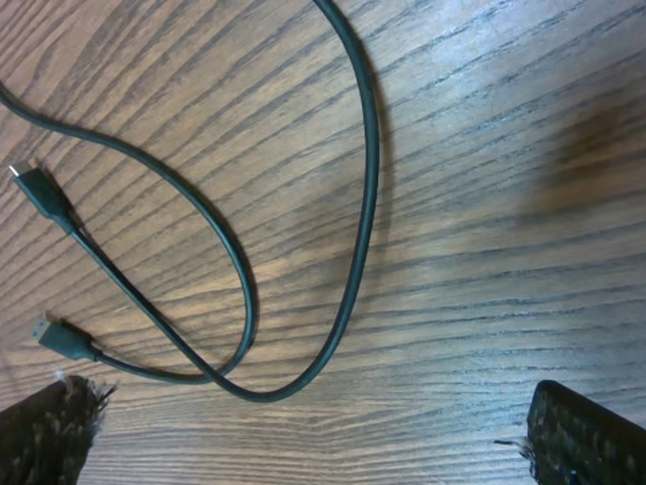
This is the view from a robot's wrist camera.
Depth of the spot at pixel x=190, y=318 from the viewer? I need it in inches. 8.0 inches
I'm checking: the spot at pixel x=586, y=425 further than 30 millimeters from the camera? Yes
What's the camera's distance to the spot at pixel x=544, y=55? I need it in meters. 0.115 meters
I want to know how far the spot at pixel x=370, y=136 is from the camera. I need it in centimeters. 13.8 centimeters
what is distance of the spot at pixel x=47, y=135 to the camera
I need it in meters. 0.204 meters
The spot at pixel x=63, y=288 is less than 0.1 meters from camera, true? No
